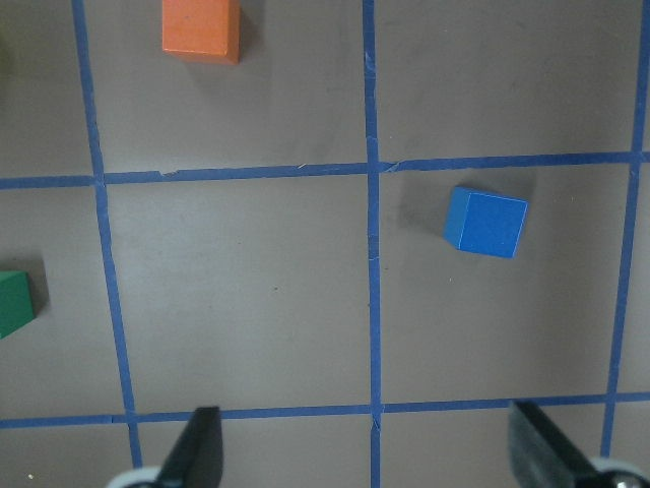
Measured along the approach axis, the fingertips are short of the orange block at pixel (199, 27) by 0.21m.
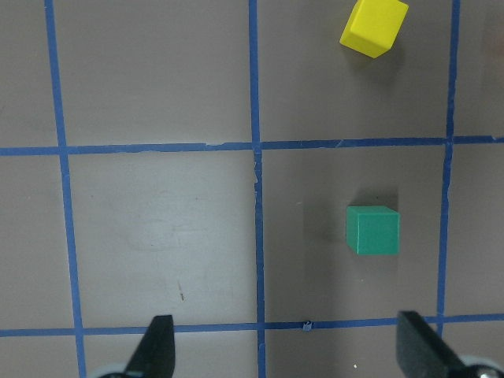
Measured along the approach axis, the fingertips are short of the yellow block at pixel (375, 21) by 0.25m.
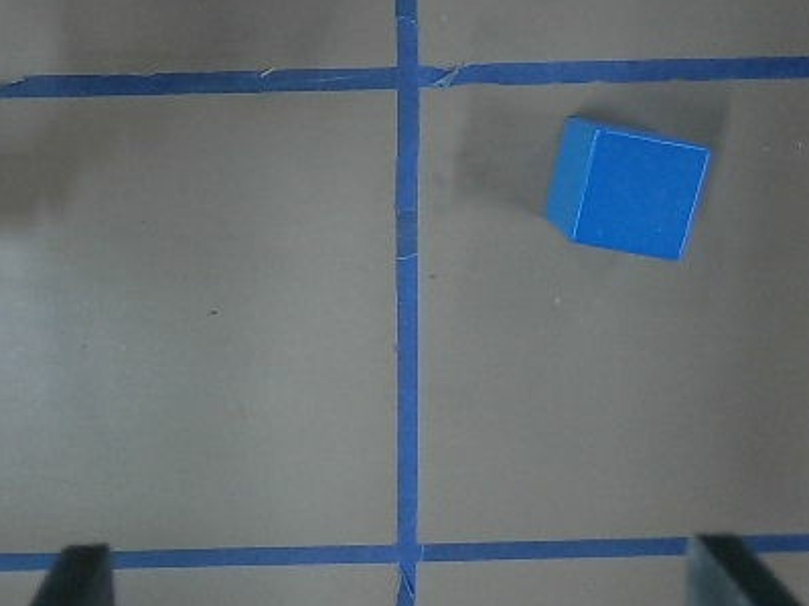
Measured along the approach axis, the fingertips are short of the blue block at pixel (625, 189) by 0.23m.
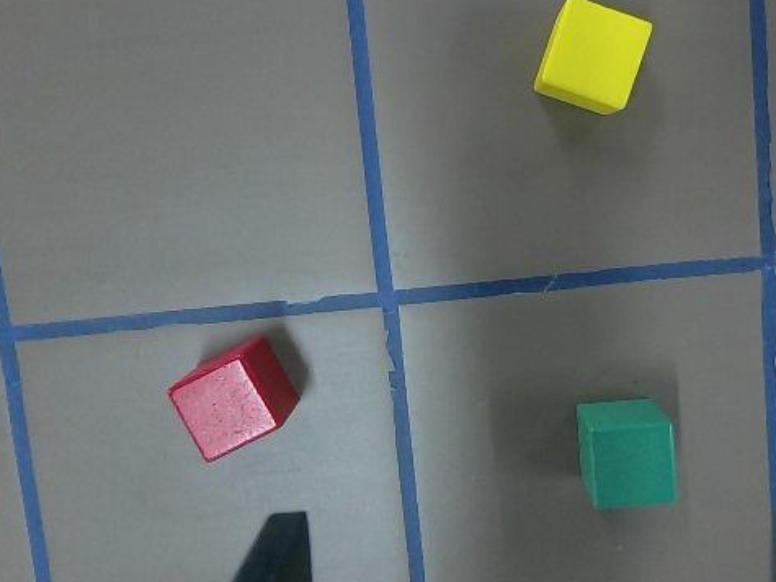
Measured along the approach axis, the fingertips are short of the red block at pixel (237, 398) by 0.26m.
